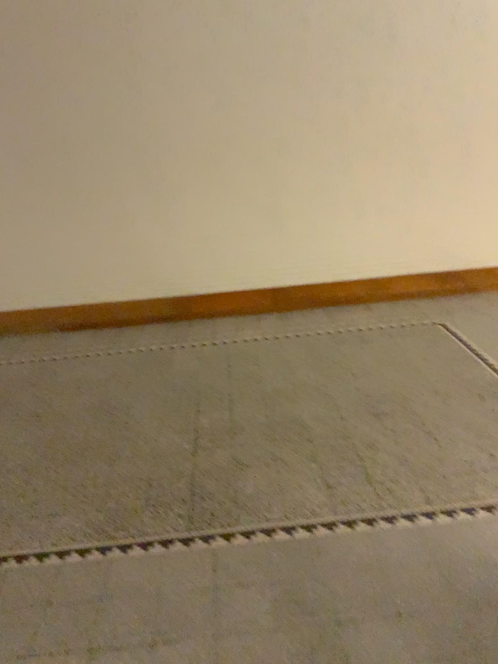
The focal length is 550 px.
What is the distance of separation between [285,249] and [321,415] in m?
1.89

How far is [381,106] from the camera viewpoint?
4.26m

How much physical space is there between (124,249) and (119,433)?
1.94m

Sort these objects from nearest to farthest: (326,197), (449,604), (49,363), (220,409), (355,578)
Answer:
(449,604) → (355,578) → (220,409) → (49,363) → (326,197)

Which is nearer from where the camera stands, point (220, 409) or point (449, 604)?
point (449, 604)

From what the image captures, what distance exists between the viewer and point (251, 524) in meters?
2.28

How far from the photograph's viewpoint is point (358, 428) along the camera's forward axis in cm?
294

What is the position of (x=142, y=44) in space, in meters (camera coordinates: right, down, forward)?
(-0.77, -2.06, 4.04)

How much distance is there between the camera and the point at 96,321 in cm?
474

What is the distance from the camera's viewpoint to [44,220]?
444 centimetres

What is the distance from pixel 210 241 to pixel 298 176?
2.91 feet

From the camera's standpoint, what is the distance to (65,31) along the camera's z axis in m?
3.99

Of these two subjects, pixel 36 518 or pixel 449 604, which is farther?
pixel 36 518

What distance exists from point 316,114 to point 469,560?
11.1 ft

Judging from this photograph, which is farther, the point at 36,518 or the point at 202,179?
the point at 202,179

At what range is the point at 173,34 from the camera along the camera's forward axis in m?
4.03

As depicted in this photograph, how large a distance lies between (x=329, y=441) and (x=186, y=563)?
104cm

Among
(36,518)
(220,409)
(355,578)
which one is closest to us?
(355,578)

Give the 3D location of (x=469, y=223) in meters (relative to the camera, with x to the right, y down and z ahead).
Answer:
(1.85, -0.85, 4.60)

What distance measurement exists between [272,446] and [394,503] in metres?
0.72

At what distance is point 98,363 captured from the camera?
4090 mm

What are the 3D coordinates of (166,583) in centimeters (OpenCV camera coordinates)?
(-30, 95, 201)

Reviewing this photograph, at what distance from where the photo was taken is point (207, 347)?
422cm
